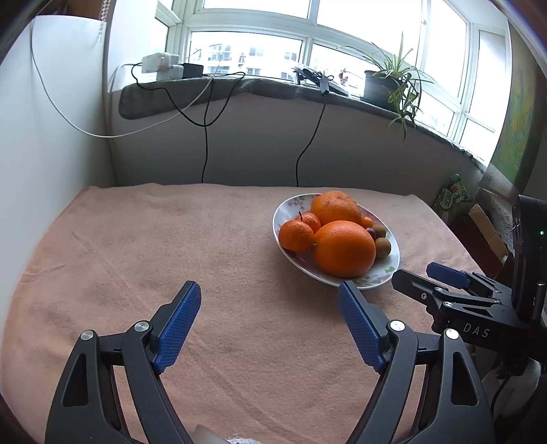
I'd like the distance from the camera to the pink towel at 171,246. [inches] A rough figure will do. approximately 10 in
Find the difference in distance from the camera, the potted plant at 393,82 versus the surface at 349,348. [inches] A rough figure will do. approximately 9 in
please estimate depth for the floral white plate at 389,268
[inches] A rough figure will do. approximately 9 in
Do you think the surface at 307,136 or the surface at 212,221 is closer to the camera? the surface at 212,221
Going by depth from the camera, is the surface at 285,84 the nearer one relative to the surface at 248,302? no
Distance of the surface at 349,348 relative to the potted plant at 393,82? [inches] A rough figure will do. approximately 24 in
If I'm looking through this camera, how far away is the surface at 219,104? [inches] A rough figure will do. approximately 15 in
